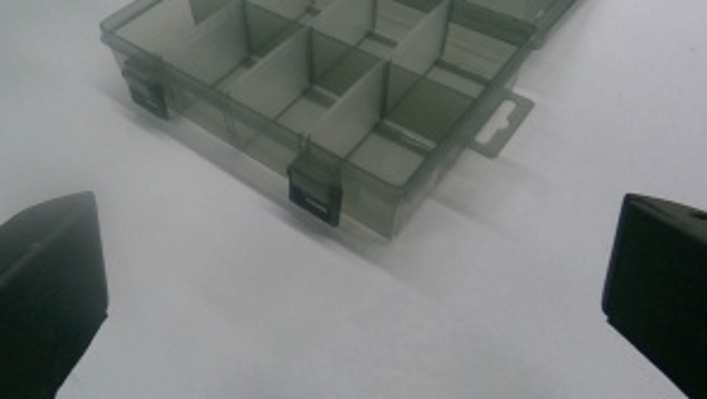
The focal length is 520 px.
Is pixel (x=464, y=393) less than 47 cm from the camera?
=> Yes
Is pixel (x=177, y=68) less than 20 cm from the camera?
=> No
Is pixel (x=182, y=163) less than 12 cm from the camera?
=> No
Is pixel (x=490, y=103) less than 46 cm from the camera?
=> Yes
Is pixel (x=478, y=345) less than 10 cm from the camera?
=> No
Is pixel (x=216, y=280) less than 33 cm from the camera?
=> Yes
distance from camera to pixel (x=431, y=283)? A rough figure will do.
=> Maybe 23 cm.
